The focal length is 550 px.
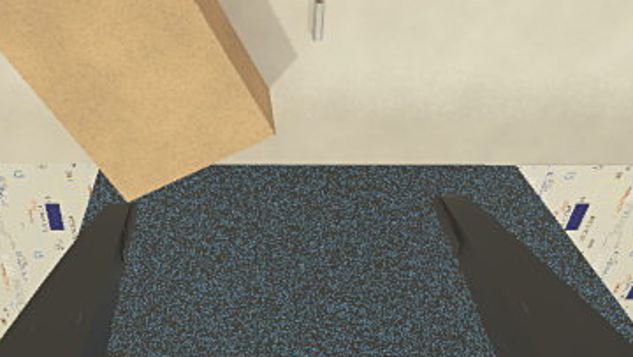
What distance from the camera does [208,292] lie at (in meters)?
0.887

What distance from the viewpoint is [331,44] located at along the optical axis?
0.495 meters

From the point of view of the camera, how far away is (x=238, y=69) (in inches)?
16.43

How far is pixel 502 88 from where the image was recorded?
0.551 meters

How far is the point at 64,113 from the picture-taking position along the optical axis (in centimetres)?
41.0

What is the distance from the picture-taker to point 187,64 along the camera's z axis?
1.315ft

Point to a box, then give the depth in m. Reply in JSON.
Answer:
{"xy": [120, 36], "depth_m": 0.379}

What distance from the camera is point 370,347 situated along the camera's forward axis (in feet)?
2.788

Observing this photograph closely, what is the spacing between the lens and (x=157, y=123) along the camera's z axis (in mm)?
429
